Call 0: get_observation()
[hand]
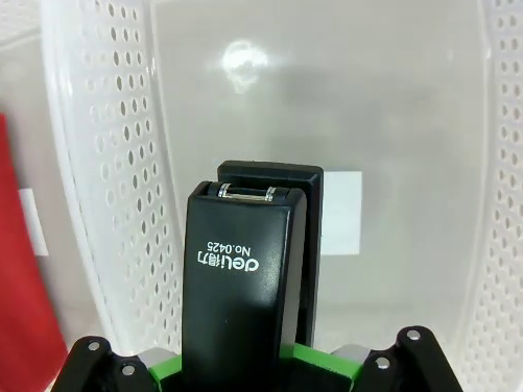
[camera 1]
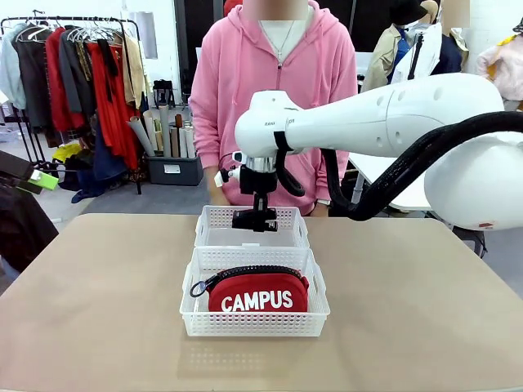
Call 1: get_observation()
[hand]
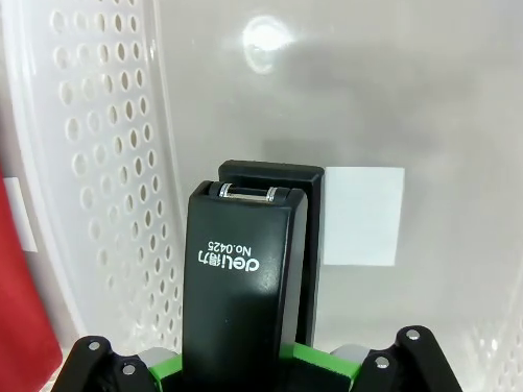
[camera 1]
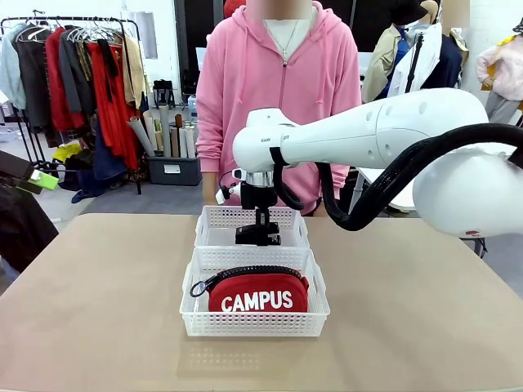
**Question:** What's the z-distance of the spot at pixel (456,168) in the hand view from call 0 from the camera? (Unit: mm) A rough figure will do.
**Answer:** It's 194mm away.

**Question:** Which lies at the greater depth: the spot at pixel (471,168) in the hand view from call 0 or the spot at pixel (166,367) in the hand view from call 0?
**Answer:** The spot at pixel (471,168) in the hand view from call 0 sits farther back.

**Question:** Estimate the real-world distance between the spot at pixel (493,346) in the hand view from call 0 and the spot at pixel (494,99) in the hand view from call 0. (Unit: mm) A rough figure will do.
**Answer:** Just about 141mm.

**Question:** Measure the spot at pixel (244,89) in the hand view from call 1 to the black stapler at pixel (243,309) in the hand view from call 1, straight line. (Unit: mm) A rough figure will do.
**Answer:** I'd say 102mm.

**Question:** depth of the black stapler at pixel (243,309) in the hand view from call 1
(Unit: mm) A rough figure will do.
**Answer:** Depth: 87mm.

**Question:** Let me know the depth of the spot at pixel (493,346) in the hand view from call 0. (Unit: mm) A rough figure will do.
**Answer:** It's about 183mm away.

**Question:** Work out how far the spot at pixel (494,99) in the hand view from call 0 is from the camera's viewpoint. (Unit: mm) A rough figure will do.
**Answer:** Roughly 173mm from the viewpoint.

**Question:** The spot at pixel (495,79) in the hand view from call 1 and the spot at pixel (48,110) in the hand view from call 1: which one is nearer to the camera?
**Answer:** That's the spot at pixel (48,110) in the hand view from call 1.

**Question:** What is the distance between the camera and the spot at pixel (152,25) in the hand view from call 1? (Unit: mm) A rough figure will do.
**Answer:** Approximately 153mm.

